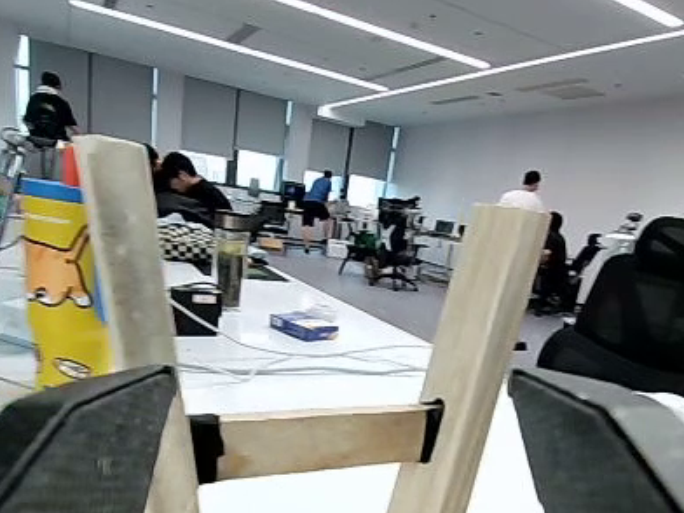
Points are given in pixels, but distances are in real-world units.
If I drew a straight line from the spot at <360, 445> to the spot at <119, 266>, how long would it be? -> approx. 11.8 cm
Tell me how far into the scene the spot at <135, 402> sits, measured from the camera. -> approx. 7.9 cm
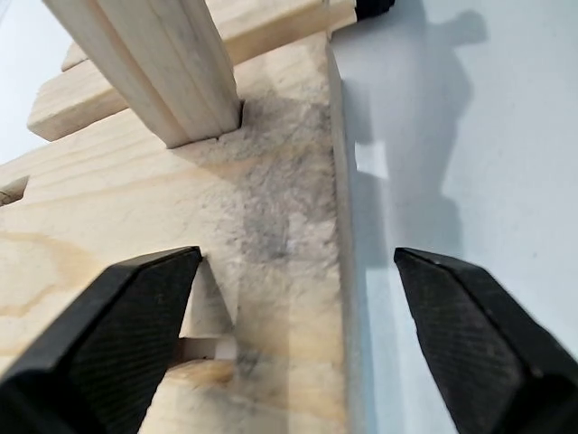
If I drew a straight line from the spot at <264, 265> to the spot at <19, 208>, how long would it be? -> approx. 14.9 cm
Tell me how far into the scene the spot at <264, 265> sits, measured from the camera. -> approx. 9.1 cm
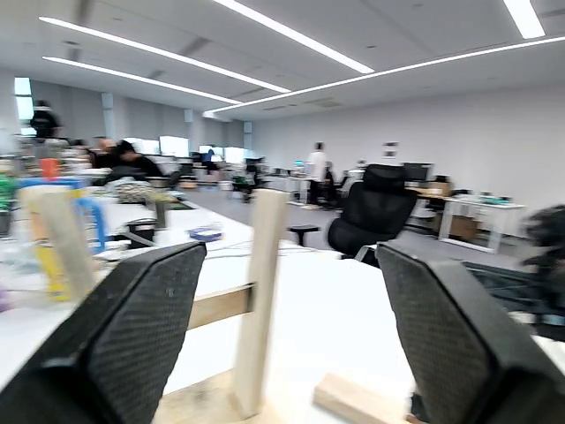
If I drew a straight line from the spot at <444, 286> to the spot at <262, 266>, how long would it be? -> approx. 19.7 cm
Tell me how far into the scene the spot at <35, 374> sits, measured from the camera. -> approx. 4.1 cm
